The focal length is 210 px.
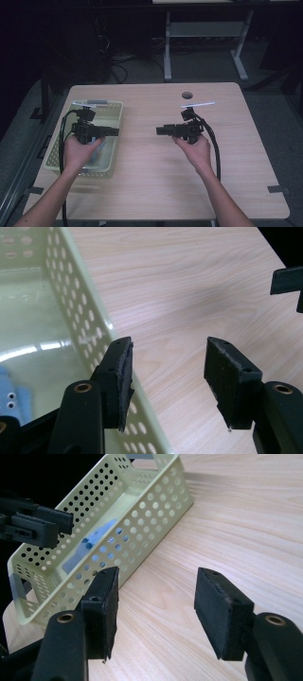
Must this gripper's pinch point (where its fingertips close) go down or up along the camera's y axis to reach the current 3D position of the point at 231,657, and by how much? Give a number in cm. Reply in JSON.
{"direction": "down", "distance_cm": 2.5}

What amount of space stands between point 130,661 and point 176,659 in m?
0.057

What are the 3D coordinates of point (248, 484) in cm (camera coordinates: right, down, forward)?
(13.0, -11.3, 28.7)

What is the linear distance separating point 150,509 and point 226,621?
22.1 cm

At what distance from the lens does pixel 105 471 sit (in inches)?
16.05

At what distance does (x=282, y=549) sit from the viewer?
0.219 metres

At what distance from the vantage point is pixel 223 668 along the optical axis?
0.188 metres

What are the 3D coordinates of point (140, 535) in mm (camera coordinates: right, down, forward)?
(-16, -44, 283)

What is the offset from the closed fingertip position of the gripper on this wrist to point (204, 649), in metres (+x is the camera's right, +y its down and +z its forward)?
(0.050, 0.072, 0.092)

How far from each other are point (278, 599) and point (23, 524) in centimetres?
24.5

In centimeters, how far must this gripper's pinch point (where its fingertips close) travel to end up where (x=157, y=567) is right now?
17.7

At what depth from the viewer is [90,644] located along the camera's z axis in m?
0.073

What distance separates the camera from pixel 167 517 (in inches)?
11.73

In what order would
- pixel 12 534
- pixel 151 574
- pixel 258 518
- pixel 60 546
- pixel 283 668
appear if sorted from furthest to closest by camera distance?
pixel 60 546, pixel 151 574, pixel 258 518, pixel 12 534, pixel 283 668

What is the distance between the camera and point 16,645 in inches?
14.04

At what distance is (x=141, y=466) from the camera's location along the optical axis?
1.571ft

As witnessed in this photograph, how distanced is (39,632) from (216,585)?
0.357 meters

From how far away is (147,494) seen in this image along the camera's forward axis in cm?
25.7

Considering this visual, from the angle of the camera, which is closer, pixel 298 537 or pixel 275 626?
pixel 275 626

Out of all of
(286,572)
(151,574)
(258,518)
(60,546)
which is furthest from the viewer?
(60,546)

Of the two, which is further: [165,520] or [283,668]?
[165,520]

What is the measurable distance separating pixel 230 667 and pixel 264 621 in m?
0.142

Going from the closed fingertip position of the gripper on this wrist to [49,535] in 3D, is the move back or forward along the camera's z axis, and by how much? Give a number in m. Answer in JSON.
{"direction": "forward", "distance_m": 0.074}

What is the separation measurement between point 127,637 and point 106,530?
0.202 metres

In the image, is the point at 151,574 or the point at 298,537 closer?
the point at 298,537

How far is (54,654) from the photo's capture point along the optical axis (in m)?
0.051

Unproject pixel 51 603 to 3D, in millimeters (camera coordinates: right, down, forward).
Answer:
(-121, 44, 240)
